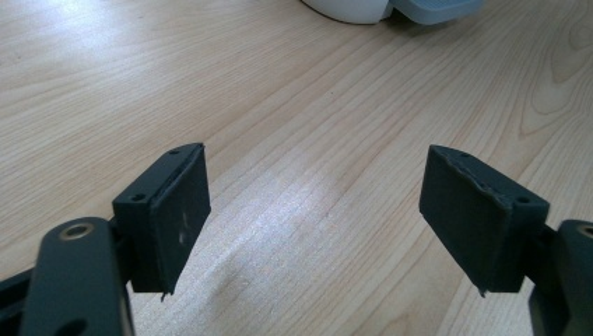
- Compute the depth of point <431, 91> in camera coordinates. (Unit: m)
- Roughly 0.206 metres
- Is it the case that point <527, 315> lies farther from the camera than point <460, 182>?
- Yes
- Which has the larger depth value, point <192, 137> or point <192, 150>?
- Point <192, 137>
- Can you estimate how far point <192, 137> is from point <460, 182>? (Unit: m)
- Roughly 0.137 metres
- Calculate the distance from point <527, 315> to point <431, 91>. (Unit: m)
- Roughly 0.138 metres
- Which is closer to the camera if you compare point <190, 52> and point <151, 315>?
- Point <151, 315>
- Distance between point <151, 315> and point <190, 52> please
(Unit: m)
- Roughly 0.164 metres
